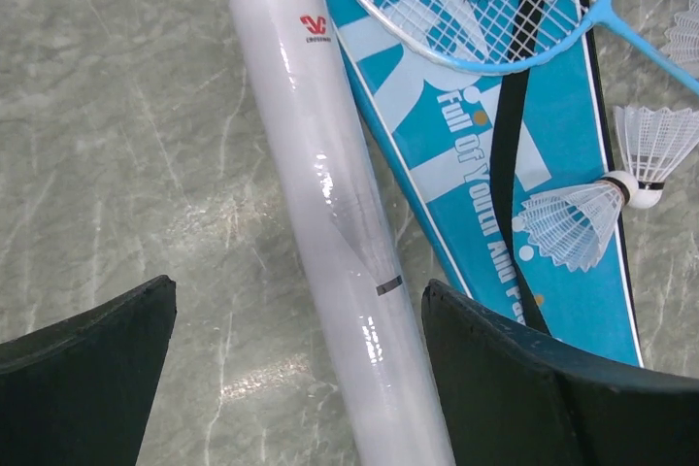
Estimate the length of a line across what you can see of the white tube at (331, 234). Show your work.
True size ~ 6.0 cm
Endpoints: (298, 244), (385, 220)
Apparent size = sqrt((385 - 298)**2 + (244 - 220)**2) = 90 px
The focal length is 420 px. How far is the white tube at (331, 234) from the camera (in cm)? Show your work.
Distance = focal length * true size / apparent size = 420 * 6.0 / 90 = 28.0 cm
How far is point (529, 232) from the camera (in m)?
0.323
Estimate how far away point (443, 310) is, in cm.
12.4
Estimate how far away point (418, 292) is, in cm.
33.5
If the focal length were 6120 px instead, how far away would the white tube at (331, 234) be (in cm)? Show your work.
Distance = focal length * true size / apparent size = 6120 * 6.0 / 90 = 408.0 cm
